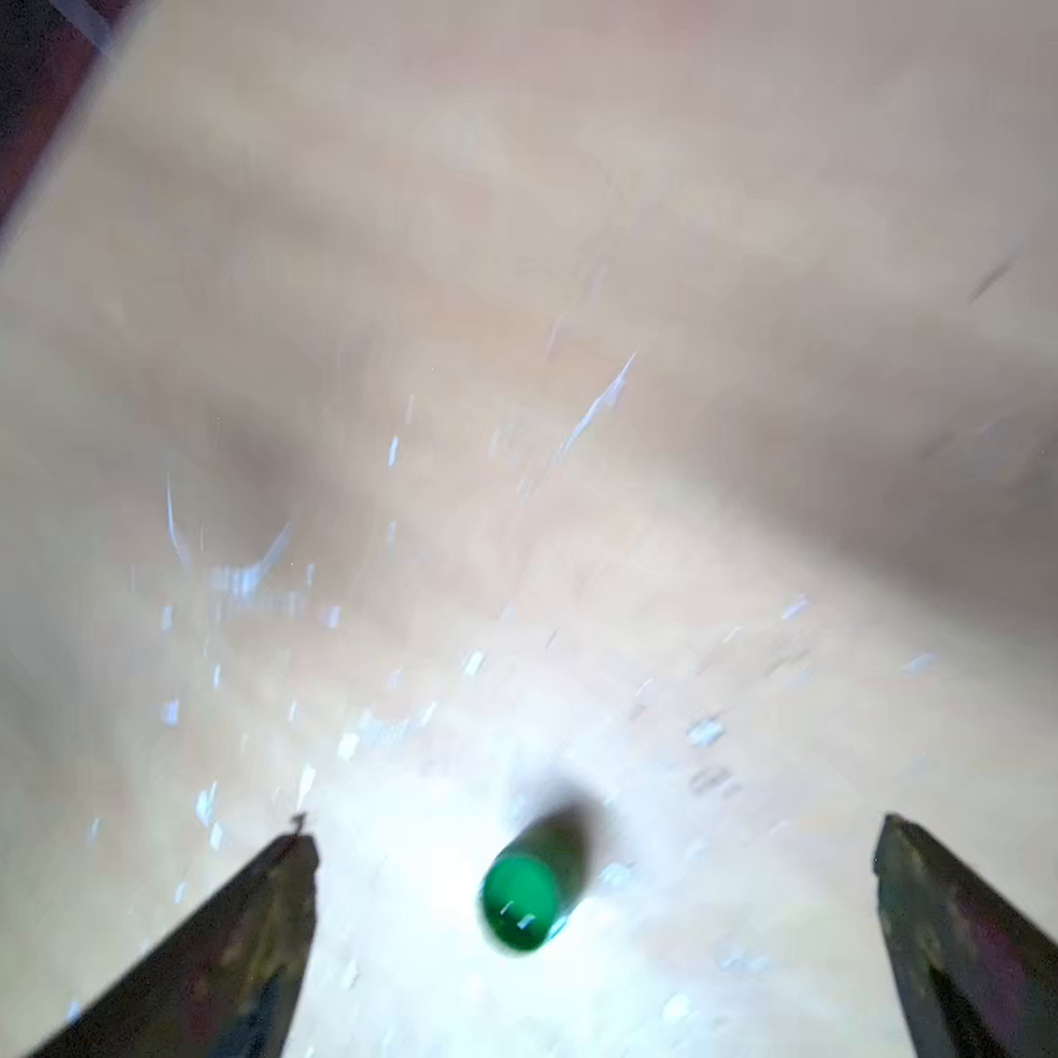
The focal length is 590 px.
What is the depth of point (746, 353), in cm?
25.4
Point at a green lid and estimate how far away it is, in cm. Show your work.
Position in the image: (517, 894)
Endpoints: (491, 930), (552, 869)
Apparent size = √((552 - 491)² + (930 - 869)²) = 86 px
Real size ≈ 3.0 cm
Distance = focal length · real size / apparent size = 590 · 3.0 / 86 = 20.6 cm
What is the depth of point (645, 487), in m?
0.25
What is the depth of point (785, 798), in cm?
21.8
